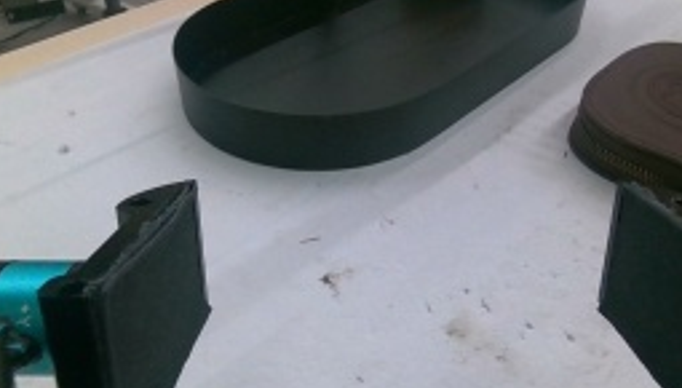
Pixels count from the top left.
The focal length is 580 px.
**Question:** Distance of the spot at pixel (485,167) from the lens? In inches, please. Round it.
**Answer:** I'd say 11 inches.

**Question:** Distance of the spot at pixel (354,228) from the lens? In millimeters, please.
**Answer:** I'd estimate 237 millimeters.

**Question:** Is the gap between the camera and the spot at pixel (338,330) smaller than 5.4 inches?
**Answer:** No.

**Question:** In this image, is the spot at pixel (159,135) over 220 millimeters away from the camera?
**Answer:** Yes.

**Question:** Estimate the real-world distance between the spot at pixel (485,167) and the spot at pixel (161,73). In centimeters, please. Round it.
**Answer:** Around 19 centimeters.

